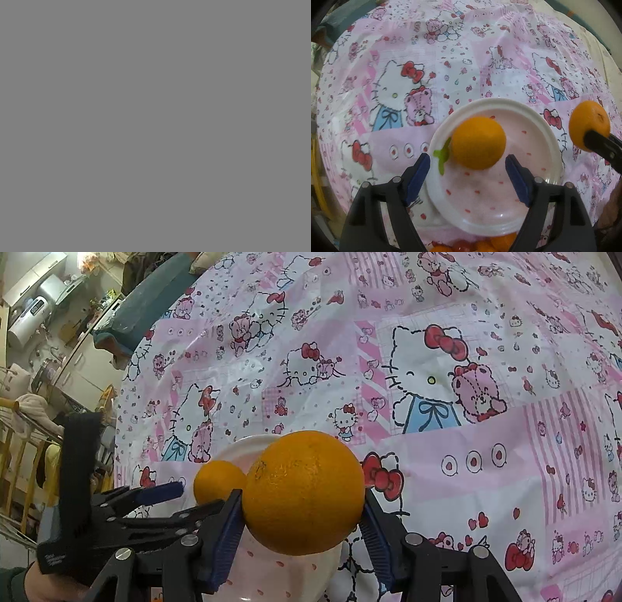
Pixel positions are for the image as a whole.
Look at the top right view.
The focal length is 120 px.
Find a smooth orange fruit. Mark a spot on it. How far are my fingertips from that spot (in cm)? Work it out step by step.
Where the fingertips would meet: at (467, 155), depth ~ 13.1 cm
Smooth orange fruit: at (477, 142), depth ~ 11.7 cm
Ahead = object depth - fingertip depth = 11.7 - 13.1 = -1.4 cm
Right of the fingertips ~ 1.1 cm
Down from the fingertips ~ -1.7 cm
Straight-line distance = sqrt(ahead**2 + right**2 + down**2) = sqrt((-1.4)**2 + 1.1**2 + (-1.7)**2) = 2.5 cm
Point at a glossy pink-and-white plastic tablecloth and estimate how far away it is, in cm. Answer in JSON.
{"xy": [466, 63], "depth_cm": 18.0}
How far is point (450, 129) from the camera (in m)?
0.152
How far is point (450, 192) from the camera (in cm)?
13.4
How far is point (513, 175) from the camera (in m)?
0.087
